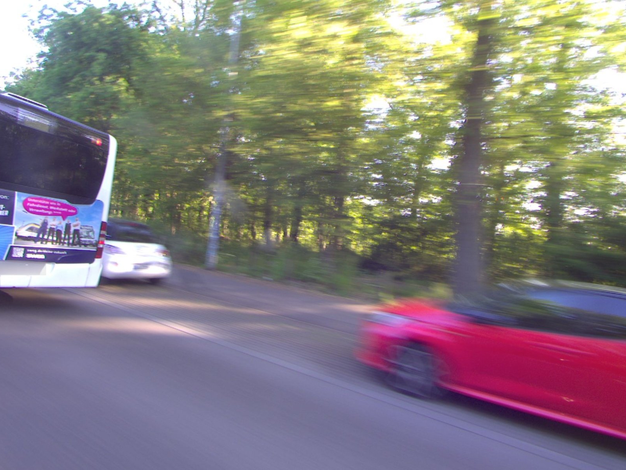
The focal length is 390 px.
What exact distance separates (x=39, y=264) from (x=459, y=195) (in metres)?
8.20

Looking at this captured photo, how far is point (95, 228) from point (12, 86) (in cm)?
193

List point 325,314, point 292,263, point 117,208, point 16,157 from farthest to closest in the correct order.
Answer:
point 292,263
point 325,314
point 117,208
point 16,157

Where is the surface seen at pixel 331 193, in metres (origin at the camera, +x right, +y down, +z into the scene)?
(0.58, -1.22, 11.89)

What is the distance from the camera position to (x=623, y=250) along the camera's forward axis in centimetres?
855

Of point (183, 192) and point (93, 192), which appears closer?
point (93, 192)

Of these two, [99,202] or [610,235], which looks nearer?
[99,202]

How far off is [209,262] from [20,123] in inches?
331

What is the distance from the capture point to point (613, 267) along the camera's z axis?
328 inches

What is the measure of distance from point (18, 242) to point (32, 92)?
192cm

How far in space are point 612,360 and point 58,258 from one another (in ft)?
21.1

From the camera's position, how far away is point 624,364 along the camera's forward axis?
11.4 feet

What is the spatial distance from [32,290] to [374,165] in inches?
321

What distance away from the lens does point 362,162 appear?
11.3 m

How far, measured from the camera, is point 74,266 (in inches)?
211

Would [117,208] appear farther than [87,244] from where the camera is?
Yes

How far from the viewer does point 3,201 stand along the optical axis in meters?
4.58

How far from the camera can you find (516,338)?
12.9ft

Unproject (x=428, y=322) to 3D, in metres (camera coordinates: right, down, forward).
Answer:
(1.32, 0.96, 4.36)

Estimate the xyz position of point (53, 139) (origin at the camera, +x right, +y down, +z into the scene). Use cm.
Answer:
(-335, -118, 503)

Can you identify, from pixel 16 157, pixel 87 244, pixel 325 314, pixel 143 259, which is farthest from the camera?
pixel 143 259

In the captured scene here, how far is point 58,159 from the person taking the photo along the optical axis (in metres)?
5.10

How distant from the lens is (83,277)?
5474mm
